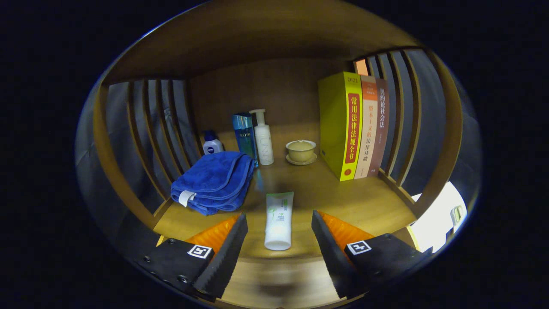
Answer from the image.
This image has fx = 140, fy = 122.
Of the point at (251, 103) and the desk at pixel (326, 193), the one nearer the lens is the desk at pixel (326, 193).
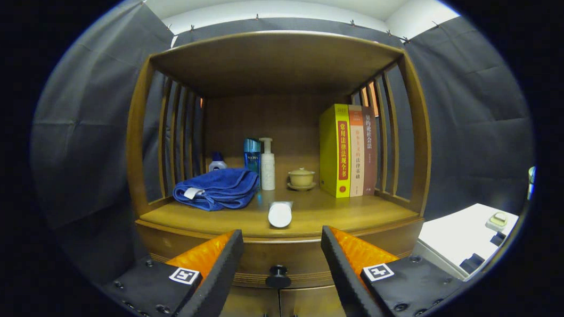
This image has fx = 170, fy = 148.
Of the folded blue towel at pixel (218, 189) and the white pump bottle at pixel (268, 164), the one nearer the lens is the folded blue towel.
